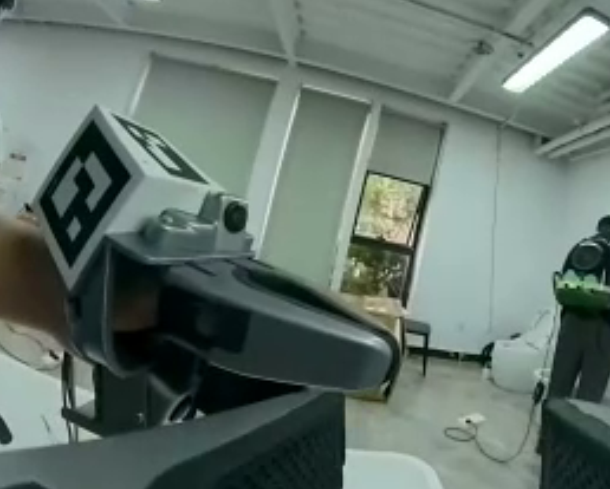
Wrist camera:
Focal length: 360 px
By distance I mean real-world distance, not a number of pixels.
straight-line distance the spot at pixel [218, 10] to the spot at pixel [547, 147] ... 3.8 m
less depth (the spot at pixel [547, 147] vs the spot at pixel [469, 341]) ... the spot at pixel [547, 147]
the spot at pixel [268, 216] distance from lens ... 4.0 m
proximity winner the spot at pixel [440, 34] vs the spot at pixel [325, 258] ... the spot at pixel [440, 34]
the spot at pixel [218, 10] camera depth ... 3.4 m
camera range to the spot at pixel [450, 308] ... 3.8 m
